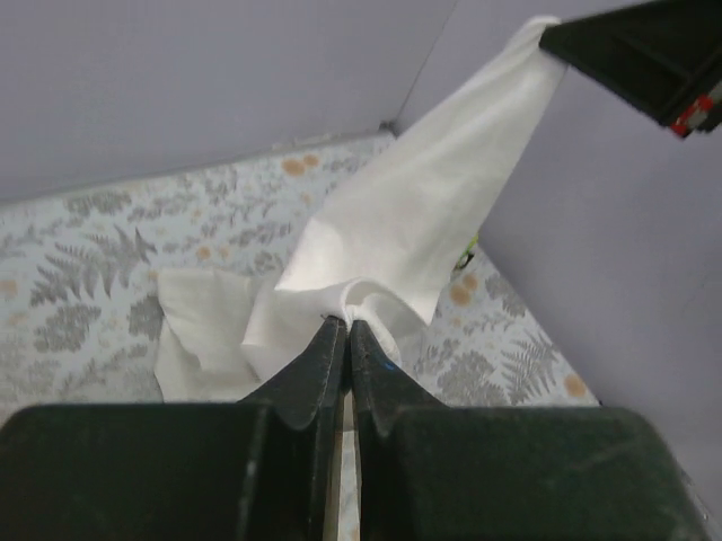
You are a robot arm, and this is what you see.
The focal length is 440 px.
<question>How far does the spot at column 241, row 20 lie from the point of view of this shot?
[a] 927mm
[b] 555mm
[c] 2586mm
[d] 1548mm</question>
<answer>b</answer>
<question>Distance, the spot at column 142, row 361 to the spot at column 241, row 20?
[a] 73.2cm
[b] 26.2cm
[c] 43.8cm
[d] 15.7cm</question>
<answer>c</answer>
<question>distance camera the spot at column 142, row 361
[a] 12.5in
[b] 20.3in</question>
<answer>b</answer>
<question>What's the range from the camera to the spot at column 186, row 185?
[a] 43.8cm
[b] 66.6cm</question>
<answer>b</answer>
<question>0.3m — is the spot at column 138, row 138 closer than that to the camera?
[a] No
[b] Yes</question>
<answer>a</answer>
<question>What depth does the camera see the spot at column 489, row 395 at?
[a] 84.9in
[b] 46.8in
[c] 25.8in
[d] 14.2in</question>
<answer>c</answer>
